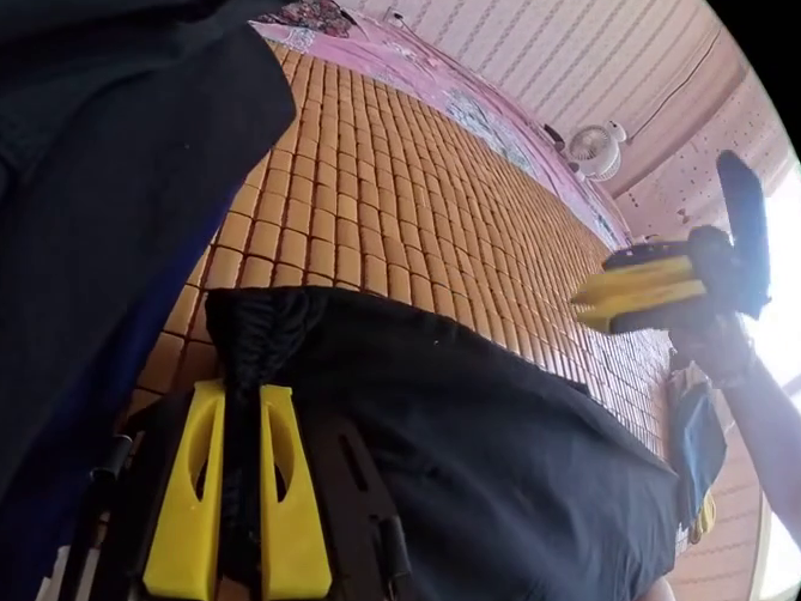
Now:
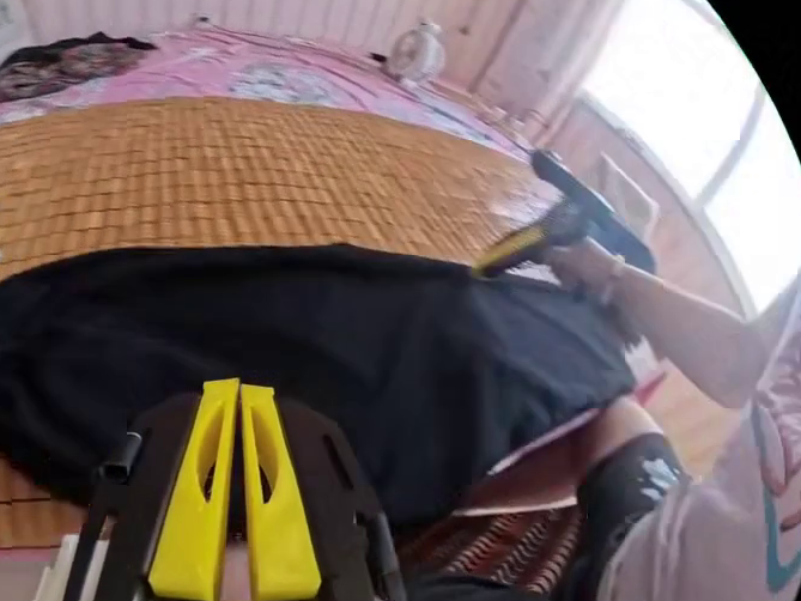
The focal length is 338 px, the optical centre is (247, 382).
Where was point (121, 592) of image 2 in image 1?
on the gripper
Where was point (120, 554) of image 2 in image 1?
on the gripper
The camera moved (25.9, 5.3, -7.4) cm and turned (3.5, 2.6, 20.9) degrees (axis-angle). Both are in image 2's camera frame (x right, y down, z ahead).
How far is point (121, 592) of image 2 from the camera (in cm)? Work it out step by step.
In image 1: it moves with the camera, so can't triangulate
Depth ≈ 5.7 cm
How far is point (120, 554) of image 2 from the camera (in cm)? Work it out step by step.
In image 1: it moves with the camera, so can't triangulate
Depth ≈ 6.3 cm
